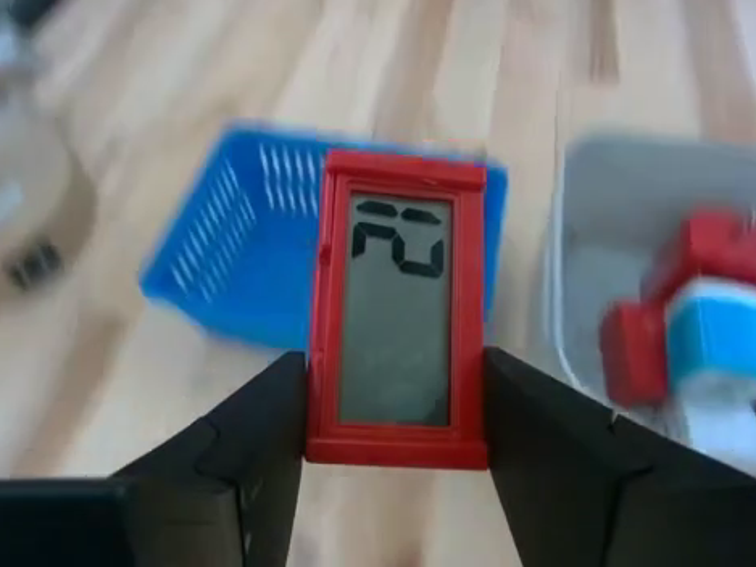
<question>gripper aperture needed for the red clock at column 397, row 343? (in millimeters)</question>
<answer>34</answer>
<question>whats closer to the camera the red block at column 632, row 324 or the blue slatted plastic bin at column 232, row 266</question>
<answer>red block</answer>
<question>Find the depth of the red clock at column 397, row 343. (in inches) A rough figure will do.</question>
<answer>4</answer>
